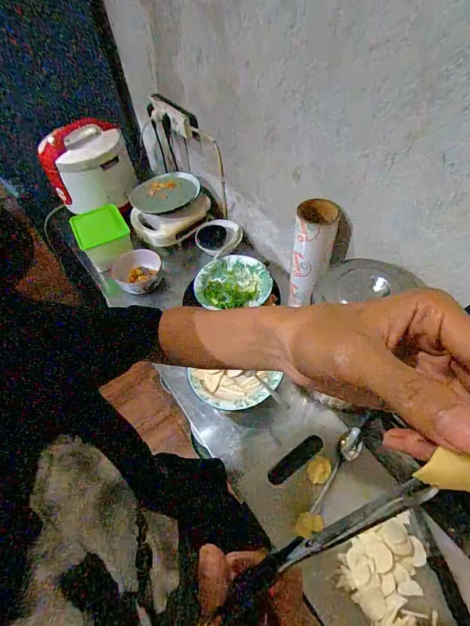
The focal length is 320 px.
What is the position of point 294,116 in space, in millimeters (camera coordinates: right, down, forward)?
(120, -397, 653)

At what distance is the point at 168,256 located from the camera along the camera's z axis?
1.104 m

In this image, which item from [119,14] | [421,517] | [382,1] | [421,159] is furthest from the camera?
[119,14]

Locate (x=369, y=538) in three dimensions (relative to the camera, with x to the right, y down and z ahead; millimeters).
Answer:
(226, 380, 543)

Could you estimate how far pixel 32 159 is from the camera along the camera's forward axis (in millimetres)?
1019

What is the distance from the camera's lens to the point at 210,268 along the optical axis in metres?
0.957

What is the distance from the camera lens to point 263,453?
0.685 meters

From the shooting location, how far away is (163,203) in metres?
1.022

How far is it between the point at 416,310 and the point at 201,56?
884 mm

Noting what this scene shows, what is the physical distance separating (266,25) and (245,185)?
1.413 ft

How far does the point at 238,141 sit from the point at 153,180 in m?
0.370

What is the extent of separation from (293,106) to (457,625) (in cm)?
92.1

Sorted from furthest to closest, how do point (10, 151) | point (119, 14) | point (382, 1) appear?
point (10, 151)
point (119, 14)
point (382, 1)

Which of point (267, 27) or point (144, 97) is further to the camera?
point (144, 97)

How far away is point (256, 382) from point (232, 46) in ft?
2.219

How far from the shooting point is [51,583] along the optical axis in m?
0.323

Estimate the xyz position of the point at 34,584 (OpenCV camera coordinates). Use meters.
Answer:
(-0.199, 0.270, 0.321)

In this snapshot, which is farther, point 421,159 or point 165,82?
point 165,82

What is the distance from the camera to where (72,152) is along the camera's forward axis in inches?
39.37

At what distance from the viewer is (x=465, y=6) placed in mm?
367

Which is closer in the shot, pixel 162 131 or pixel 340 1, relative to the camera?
pixel 340 1

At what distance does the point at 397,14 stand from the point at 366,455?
0.678 metres

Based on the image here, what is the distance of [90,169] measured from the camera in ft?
3.315
